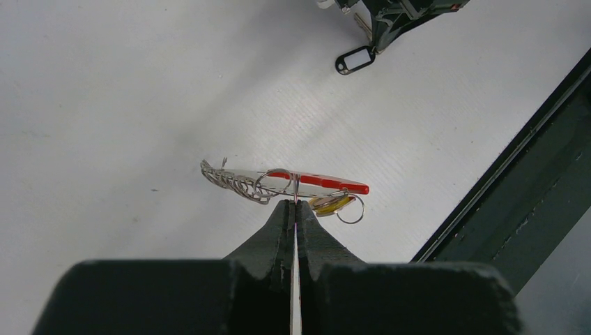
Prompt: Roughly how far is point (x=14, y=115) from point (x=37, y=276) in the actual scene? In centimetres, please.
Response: Somewhere around 15.4 centimetres.

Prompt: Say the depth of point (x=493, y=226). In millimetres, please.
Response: Depth: 393 millimetres.

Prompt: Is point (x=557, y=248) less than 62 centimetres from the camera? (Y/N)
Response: Y.

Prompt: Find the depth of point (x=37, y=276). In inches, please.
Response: Close to 11.4 inches.

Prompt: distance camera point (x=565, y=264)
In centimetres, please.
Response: Close to 41.9 centimetres.

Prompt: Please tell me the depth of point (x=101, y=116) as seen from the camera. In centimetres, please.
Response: It's 29.5 centimetres away.

